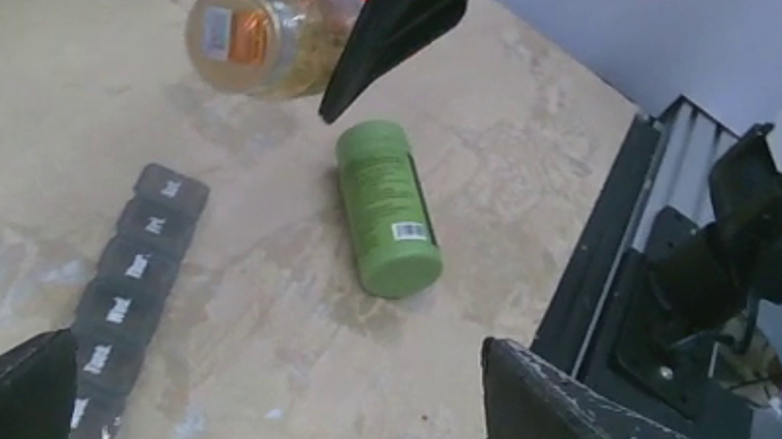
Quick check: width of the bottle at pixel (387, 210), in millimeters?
About 48 millimeters across.
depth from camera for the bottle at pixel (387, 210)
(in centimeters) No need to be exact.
46 centimeters, roughly.
